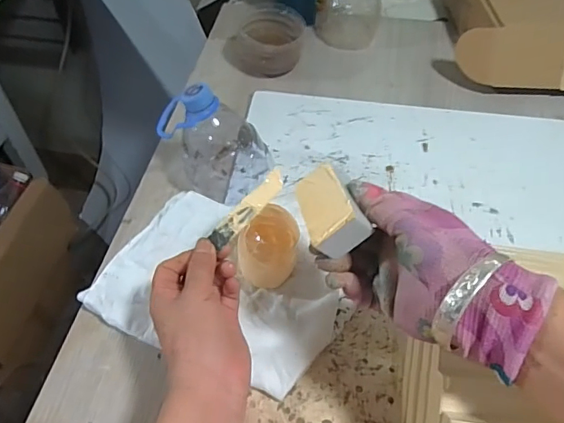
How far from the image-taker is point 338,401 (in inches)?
15.10

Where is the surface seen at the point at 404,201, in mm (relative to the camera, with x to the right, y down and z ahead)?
(77, -6, 280)

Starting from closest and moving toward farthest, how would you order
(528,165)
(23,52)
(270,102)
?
(528,165)
(270,102)
(23,52)

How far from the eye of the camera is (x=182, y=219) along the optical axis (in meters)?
0.467

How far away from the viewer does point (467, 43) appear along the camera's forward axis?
2.182 ft

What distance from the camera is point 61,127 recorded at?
1.486m

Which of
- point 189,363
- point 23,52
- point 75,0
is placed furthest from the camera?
point 23,52

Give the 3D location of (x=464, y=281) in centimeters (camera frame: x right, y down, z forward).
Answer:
(9.5, 3.6, 23.2)

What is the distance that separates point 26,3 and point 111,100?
0.417 meters

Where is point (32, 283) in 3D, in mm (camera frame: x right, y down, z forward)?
(-657, 189, 1182)

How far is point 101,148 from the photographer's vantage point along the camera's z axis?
159.2cm

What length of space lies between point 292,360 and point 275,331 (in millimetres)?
33

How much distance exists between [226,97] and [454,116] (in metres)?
0.332

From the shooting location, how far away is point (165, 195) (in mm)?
539

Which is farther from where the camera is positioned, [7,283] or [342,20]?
[7,283]

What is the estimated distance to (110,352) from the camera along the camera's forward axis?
0.414 meters

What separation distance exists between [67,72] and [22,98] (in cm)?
22.3

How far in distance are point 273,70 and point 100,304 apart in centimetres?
43.4

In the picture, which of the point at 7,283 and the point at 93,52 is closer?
the point at 7,283

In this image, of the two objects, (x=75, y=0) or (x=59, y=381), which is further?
(x=75, y=0)

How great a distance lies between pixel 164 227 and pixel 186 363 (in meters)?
0.206

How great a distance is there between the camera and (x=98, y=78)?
4.608ft

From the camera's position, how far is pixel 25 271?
3.751ft
